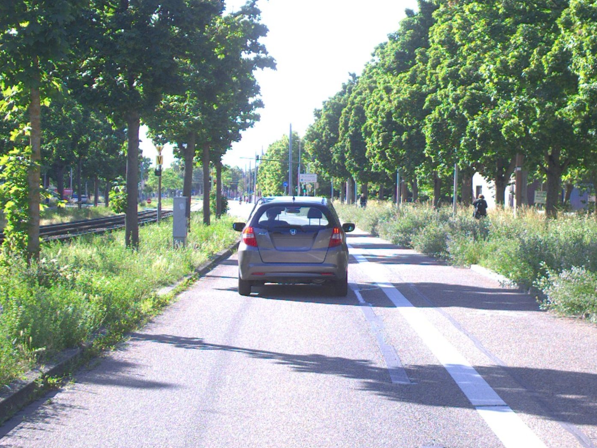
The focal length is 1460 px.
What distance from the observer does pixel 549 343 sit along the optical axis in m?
15.3

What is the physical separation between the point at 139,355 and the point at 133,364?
30.4 inches

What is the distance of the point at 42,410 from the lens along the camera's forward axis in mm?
10608

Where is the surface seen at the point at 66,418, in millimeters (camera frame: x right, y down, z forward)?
(-1610, 1341, 10207)

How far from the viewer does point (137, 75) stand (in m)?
29.6

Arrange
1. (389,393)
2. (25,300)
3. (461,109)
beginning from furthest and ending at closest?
1. (461,109)
2. (25,300)
3. (389,393)

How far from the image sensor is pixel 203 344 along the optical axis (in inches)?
587

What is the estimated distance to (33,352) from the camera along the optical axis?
1199 centimetres

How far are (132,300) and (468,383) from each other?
6450 millimetres

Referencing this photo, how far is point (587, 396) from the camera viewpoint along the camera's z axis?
36.7ft

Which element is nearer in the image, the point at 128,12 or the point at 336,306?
the point at 336,306

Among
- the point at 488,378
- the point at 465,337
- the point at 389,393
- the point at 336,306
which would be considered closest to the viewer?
the point at 389,393

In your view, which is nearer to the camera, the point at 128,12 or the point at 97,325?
the point at 97,325

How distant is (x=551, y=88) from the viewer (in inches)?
1617

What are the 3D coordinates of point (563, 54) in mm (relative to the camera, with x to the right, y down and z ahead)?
(6946, -4407, 38215)

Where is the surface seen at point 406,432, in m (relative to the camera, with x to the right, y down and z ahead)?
(0.71, 1.35, 9.56)

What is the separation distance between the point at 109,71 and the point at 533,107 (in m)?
15.5

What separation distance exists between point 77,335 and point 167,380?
1631 mm

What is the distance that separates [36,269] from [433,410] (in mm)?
7092

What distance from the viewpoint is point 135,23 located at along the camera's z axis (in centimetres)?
2774

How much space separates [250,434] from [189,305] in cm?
1037

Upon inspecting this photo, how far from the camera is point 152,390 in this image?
456 inches

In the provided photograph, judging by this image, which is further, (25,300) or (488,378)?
(25,300)
